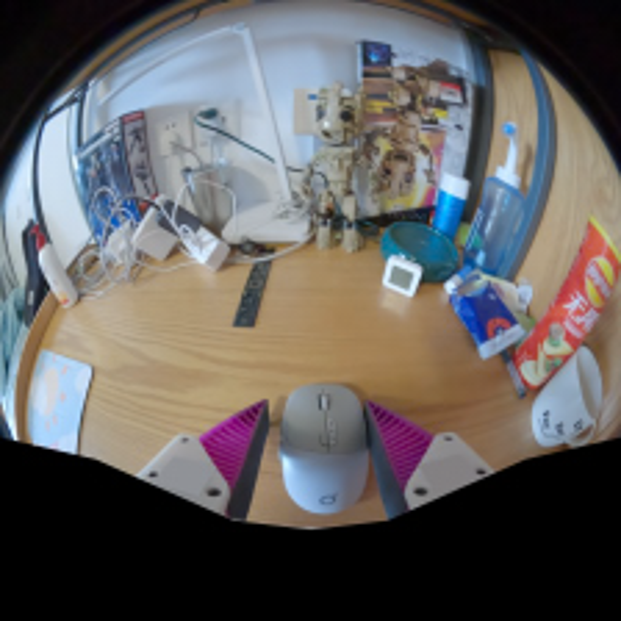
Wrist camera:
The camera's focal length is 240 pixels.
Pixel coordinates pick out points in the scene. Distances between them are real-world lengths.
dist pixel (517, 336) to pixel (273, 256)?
35.0cm

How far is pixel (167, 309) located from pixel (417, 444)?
31.3cm

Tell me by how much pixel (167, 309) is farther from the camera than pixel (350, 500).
15.8cm

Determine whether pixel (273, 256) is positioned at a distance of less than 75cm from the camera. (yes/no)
Yes

